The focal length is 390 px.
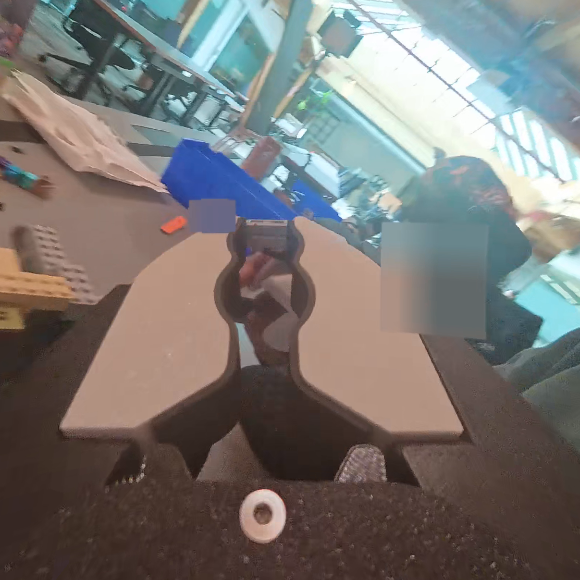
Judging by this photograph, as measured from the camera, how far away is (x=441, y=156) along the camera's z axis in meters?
1.012

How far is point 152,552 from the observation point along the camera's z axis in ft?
0.159

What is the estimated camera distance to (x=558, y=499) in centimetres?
6.1

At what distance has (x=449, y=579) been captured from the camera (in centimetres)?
4.9

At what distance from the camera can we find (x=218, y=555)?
0.160 feet

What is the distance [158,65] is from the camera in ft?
9.769

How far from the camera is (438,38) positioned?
4199mm

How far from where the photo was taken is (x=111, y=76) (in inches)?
167.68

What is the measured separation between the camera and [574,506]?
61 mm
